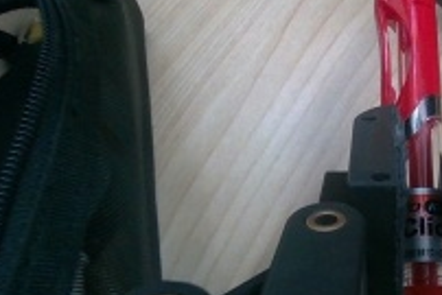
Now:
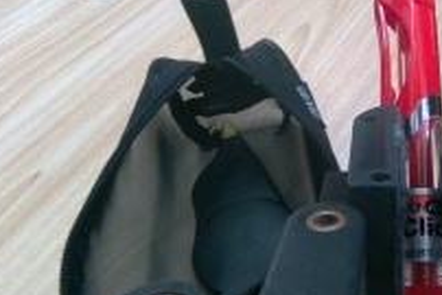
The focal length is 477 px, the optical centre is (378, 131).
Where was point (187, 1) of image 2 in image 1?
out of view
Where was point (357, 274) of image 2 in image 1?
on the gripper
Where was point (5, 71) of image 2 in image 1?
out of view
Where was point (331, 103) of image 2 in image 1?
out of view
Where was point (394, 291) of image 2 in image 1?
on the gripper
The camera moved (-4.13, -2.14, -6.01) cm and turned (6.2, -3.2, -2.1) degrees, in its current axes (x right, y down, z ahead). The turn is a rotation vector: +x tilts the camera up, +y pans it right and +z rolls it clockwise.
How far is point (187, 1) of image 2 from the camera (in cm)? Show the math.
In image 1: out of view, so can't triangulate
Depth ≈ 20.3 cm
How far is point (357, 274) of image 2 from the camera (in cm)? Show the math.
In image 1: it moves with the camera, so can't triangulate
Depth ≈ 6.2 cm
